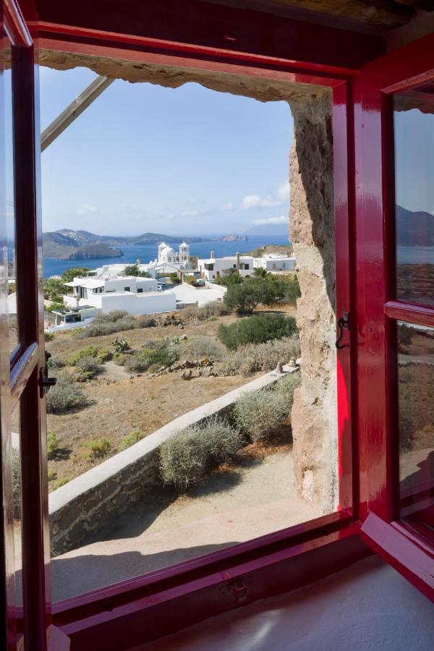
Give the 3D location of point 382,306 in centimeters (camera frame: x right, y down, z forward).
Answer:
(46, -5, 137)

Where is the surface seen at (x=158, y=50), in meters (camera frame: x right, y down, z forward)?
(-0.15, -0.69, 1.23)

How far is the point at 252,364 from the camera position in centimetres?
841

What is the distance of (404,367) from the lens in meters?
1.38

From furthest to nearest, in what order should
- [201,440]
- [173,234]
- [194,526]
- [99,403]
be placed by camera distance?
[173,234] > [99,403] > [201,440] > [194,526]

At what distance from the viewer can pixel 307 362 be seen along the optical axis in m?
2.22

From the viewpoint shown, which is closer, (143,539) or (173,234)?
(143,539)

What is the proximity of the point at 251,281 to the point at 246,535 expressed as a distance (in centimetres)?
1162

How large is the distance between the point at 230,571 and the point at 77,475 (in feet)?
13.9

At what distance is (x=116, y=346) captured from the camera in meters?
10.7

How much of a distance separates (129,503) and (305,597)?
2666 millimetres

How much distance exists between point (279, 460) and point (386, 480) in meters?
3.35

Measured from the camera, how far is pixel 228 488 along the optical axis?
166 inches

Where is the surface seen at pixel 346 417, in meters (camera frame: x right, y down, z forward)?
(0.44, 0.31, 1.65)

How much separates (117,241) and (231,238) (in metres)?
16.8

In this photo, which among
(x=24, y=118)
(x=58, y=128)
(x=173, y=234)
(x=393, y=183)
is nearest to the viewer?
(x=24, y=118)

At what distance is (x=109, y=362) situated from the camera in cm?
1002

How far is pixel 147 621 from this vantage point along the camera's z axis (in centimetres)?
132

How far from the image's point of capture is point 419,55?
1.18 metres

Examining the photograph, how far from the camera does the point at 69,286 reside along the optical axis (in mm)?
17094

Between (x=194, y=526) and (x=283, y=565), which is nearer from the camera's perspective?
(x=283, y=565)

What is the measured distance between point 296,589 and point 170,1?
1.69 metres
